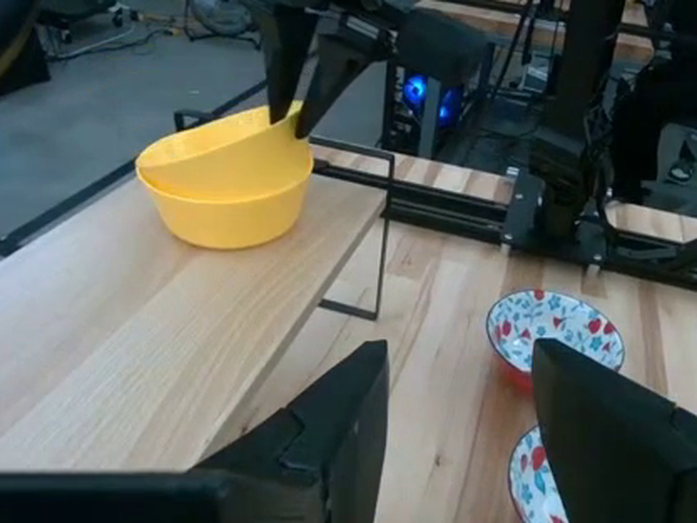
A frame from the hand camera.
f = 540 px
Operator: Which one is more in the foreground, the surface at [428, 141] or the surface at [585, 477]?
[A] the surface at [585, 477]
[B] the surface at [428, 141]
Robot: A
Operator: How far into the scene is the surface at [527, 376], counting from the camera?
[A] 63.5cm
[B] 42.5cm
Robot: B
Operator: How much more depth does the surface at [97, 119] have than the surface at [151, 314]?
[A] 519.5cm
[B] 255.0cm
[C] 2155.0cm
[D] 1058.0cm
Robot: B
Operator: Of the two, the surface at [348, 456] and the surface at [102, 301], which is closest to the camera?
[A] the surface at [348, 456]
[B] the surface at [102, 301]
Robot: A
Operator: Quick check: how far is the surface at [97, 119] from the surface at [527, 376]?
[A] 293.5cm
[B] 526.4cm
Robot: A
